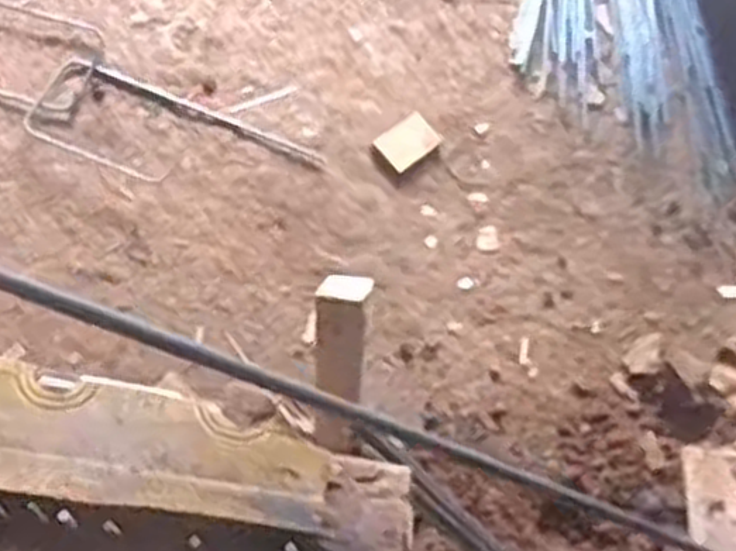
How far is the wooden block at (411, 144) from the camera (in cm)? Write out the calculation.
Edge pixels: (382, 162), (430, 125)
Physical span ~ 9.6 cm
Span in the image = sqrt((430 - 382)**2 + (162 - 125)**2) = 61 px
Focal length ~ 1070 px
Distance from the camera = focal length * physical span / span in the image = 1070 * 9.6 / 61 = 168.4 cm
